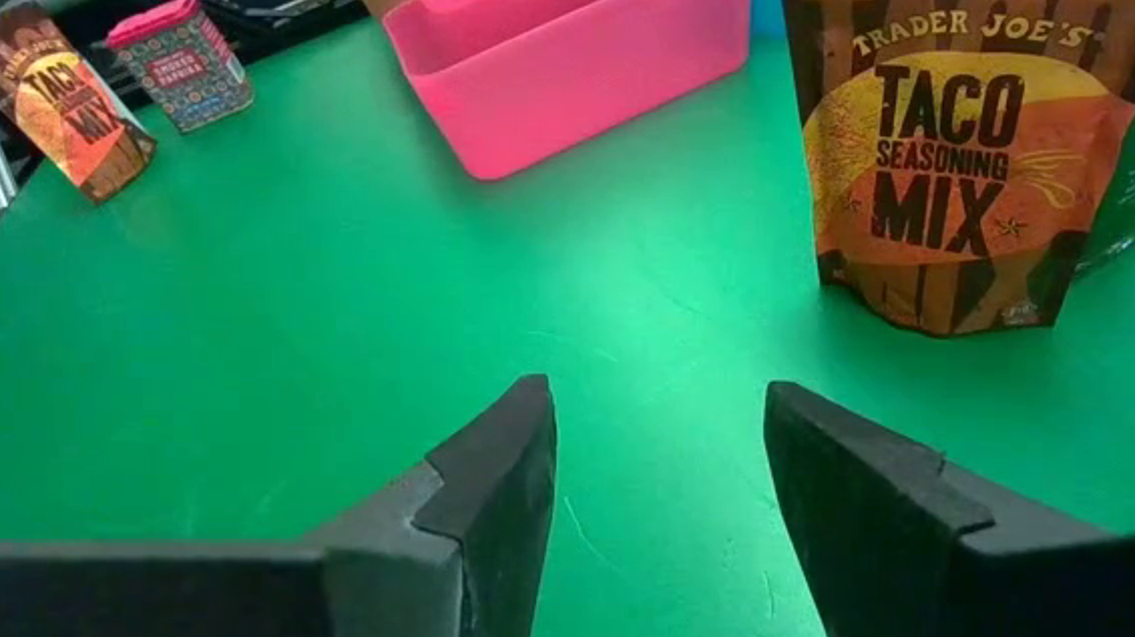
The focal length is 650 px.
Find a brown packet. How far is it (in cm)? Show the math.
Pixel: (23, 65)
Opposite edges: (18, 126), (89, 64)
Span in pixels = √((89 − 18)² + (126 − 64)²) = 94 px
True span ≈ 6.4 cm
Depth = focal length × true span ÷ span in pixels = 650 × 6.4 ÷ 94 = 44.3 cm
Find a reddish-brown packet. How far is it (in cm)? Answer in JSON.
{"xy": [979, 35], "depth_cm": 14.2}
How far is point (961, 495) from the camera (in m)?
0.07
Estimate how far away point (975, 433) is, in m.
0.18
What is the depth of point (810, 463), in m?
0.09
